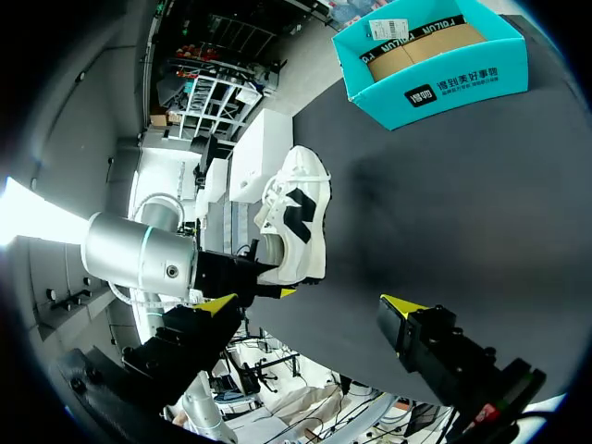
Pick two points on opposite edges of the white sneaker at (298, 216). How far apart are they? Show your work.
Physical span ≈ 12.5 cm
Edge pixels: (257, 213), (323, 218)
Span in pixels = √((323 - 257)² + (218 - 213)²) = 66 px
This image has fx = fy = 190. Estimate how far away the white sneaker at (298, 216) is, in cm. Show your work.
Depth = focal length · physical span / span in pixels = 190 · 12.5 / 66 = 36.0 cm
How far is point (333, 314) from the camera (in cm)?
53.3
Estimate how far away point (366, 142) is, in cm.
46.2
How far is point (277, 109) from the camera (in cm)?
259.1
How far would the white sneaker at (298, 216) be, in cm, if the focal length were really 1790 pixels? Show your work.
Depth = focal length · physical span / span in pixels = 1790 · 12.5 / 66 = 339.0 cm
